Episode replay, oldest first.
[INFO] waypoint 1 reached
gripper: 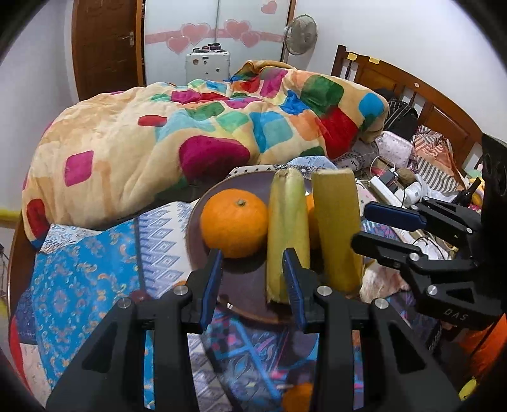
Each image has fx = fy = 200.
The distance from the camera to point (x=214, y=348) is 13.1 cm.
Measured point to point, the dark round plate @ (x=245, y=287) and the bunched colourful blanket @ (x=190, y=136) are 30.6 cm apart.
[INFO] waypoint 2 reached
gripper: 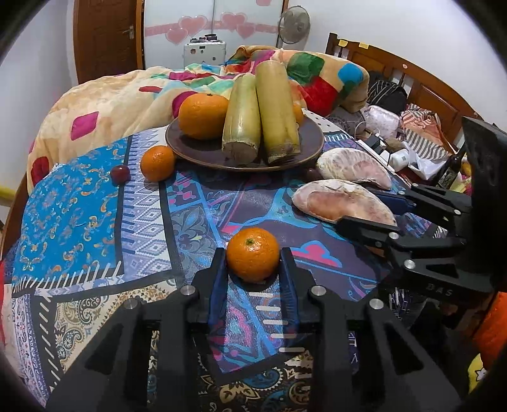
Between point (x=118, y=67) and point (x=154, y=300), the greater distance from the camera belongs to point (x=118, y=67).
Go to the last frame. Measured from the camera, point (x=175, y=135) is 21.1 cm away.
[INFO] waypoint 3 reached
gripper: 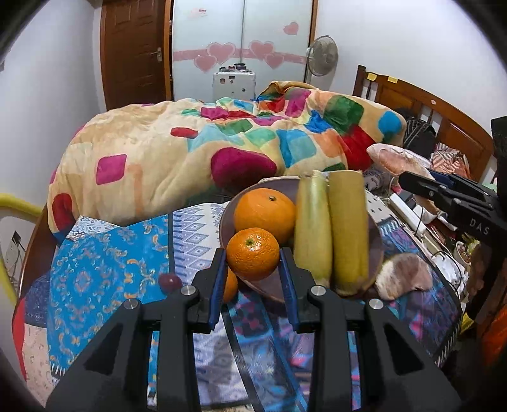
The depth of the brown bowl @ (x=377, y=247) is 19.1 cm.
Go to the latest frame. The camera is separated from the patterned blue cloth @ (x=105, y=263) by 17.6 cm.
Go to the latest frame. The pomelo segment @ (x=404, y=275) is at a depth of 16.2 cm.
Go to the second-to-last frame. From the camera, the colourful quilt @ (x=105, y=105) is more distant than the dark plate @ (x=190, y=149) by 17.3 cm.
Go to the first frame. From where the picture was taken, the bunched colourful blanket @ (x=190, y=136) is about 35.6 cm away.
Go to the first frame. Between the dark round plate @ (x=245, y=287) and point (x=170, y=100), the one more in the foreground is the dark round plate @ (x=245, y=287).
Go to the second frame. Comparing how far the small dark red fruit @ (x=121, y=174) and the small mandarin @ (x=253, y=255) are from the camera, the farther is the small dark red fruit.
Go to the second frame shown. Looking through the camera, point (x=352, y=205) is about 15.1 cm away.
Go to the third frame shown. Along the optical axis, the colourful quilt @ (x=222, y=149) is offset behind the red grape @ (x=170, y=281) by 23.7 cm.
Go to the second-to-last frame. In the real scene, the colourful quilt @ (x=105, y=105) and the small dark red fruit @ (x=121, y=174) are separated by 42.7 cm, point to point.
